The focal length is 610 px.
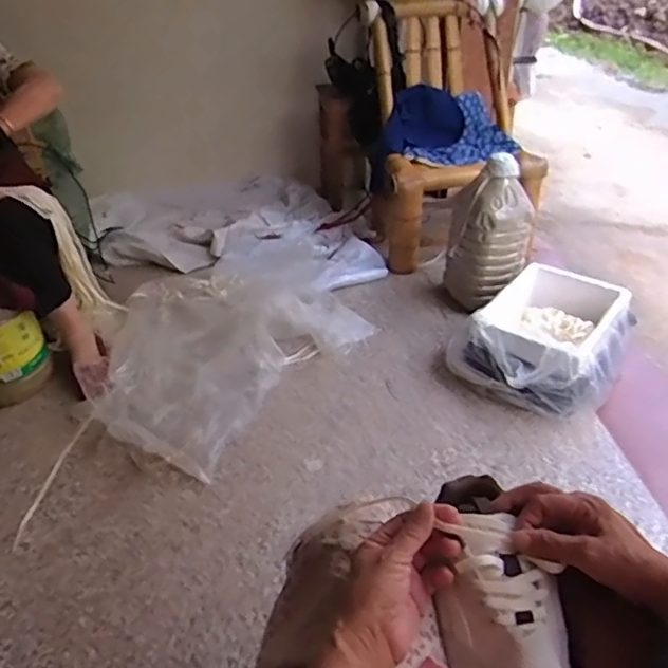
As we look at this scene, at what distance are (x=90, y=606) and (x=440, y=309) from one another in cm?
113.8

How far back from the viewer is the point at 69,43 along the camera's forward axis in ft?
7.13

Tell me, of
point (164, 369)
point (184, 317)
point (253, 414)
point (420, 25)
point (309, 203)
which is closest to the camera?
point (253, 414)

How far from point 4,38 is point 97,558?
6.391 feet

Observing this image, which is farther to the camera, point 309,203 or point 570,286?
point 309,203

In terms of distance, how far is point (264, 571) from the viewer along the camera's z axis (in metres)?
1.03

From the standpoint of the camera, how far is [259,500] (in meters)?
1.16

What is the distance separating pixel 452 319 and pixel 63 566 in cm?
110.7

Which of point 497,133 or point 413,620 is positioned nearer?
point 413,620

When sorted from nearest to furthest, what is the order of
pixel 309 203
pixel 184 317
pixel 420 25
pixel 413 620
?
pixel 413 620 < pixel 184 317 < pixel 420 25 < pixel 309 203

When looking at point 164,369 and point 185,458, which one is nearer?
point 185,458

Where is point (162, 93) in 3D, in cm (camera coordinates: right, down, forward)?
(-64.3, -90.0, 230.1)

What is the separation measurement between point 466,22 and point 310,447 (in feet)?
4.87

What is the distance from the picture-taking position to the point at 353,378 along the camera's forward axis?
1459mm

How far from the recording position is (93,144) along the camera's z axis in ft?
7.53

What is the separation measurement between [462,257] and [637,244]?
38.68 inches

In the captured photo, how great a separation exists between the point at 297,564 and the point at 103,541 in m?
0.65

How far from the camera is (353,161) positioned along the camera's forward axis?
7.034 ft

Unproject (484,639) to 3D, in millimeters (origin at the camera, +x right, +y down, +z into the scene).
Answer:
(122, 248, 498)

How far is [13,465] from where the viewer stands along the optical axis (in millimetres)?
1221

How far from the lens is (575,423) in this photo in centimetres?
132.8

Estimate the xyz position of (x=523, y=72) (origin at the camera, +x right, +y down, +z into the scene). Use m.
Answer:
(0.753, -1.039, 2.441)

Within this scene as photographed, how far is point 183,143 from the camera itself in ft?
7.77
